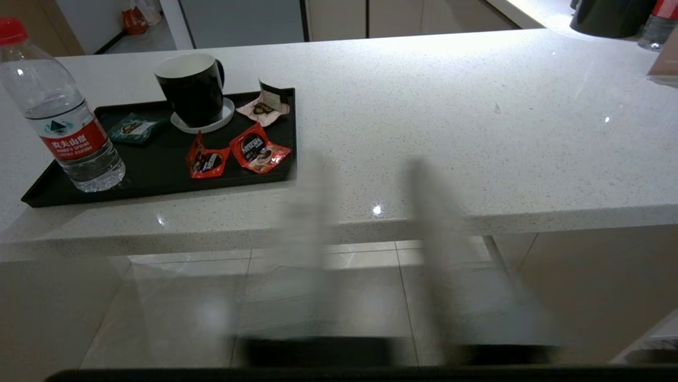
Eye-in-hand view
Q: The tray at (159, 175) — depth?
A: ~0.473 meters
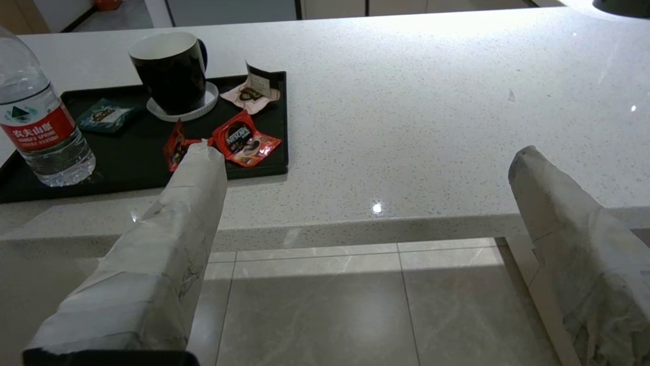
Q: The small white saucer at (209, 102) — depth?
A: ~0.565 meters
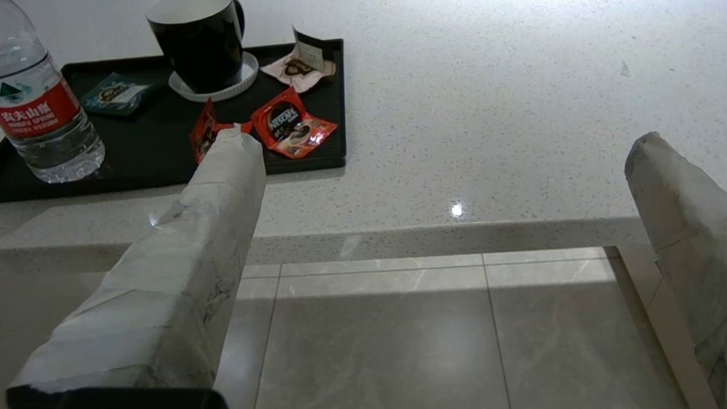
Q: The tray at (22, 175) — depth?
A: ~0.491 meters
